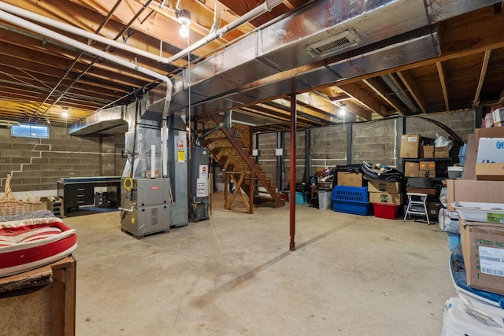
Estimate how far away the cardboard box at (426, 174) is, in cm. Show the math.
Endpoints: (418, 173), (435, 173)
Actual span ≈ 35.6 cm
Span in pixels = 435 - 418 = 17 px
Focal length ≈ 230 px
Depth = focal length · actual span / span in pixels = 230 · 35.6 / 17 = 481.6 cm
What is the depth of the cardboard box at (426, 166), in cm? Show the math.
Endpoints: (419, 165), (435, 165)
Actual span ≈ 34.8 cm
Span in pixels = 435 - 419 = 16 px
Depth = focal length · actual span / span in pixels = 230 · 34.8 / 16 = 500.2 cm
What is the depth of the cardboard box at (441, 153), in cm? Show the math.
Endpoints: (434, 152), (449, 152)
Actual span ≈ 31.1 cm
Span in pixels = 449 - 434 = 15 px
Depth = focal length · actual span / span in pixels = 230 · 31.1 / 15 = 476.9 cm
